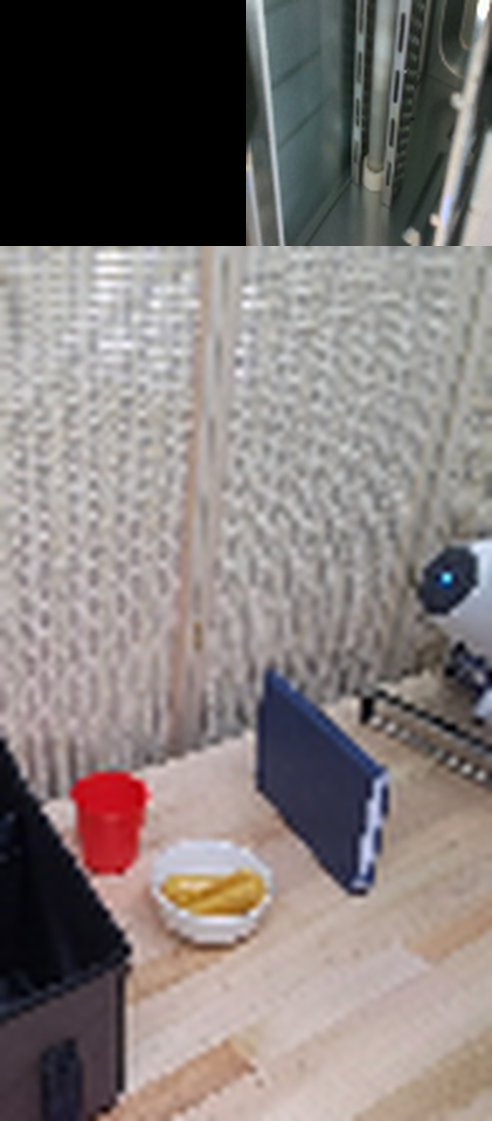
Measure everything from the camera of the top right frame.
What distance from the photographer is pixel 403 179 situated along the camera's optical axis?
0.208 m

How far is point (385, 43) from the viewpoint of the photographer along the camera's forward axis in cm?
16.2

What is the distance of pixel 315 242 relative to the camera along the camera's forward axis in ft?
0.602

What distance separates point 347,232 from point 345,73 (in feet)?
0.235

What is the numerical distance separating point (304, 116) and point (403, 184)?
86mm

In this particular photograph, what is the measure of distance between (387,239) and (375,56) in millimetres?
82

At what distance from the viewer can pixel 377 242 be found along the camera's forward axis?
18.5 cm

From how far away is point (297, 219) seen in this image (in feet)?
0.564

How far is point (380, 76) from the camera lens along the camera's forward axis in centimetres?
17.1

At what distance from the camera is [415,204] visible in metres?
0.201

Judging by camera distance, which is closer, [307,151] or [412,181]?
[307,151]

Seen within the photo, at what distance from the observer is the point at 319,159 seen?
0.580 ft

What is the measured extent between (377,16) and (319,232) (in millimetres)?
101

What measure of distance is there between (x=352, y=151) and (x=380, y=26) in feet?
0.221

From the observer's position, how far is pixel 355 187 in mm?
208

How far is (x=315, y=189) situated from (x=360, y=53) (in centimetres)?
6.4

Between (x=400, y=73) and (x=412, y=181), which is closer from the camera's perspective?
(x=400, y=73)

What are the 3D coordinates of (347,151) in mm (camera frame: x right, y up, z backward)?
(-14, -14, -205)

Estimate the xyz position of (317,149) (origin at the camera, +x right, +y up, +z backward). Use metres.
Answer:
(-0.029, -0.011, -0.171)

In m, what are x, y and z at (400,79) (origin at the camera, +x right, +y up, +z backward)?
(0.017, 0.017, -0.164)
